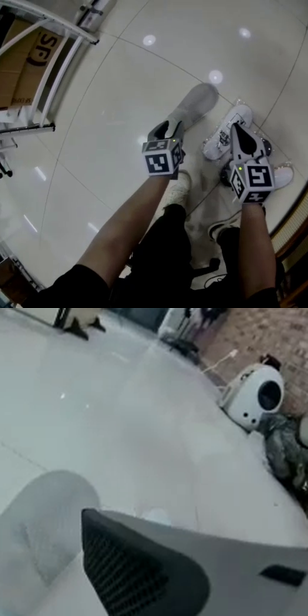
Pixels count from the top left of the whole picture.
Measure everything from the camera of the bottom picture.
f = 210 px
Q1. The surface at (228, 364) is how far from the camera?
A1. 2.45 meters

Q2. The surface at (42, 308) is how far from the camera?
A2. 0.86 meters

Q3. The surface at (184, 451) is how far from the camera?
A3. 0.72 meters

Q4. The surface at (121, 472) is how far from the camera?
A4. 0.46 meters

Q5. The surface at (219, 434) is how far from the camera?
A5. 1.12 meters

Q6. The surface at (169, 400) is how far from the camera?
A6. 1.05 meters

